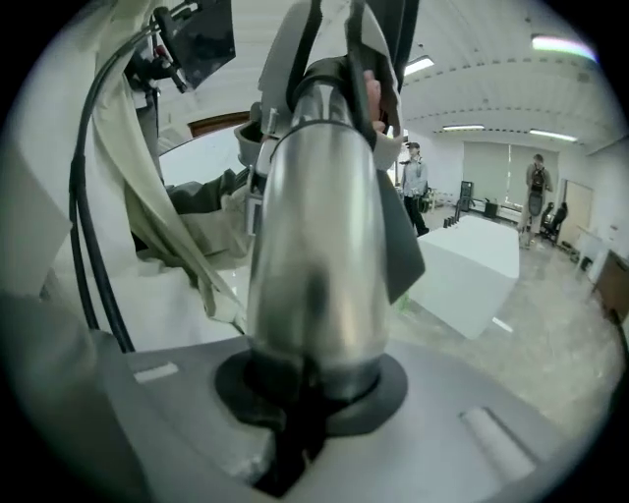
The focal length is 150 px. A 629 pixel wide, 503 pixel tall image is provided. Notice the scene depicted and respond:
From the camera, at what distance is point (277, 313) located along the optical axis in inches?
2.25

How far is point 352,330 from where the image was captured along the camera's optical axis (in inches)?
2.14

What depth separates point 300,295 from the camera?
0.183 feet

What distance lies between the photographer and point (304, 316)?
0.181 feet

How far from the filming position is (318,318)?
0.180 ft

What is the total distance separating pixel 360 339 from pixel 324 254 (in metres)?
0.04

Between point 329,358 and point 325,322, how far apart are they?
1.7 centimetres

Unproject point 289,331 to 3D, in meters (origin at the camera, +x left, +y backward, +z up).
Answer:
(0.011, -0.056, -0.033)

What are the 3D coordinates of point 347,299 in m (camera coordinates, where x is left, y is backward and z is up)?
(-0.012, -0.054, -0.018)

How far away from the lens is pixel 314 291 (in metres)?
0.06

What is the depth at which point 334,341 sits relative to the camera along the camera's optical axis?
0.178 ft

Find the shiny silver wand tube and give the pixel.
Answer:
[314, 247]

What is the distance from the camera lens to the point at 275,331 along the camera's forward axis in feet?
0.19

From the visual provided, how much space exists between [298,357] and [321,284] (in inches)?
1.35
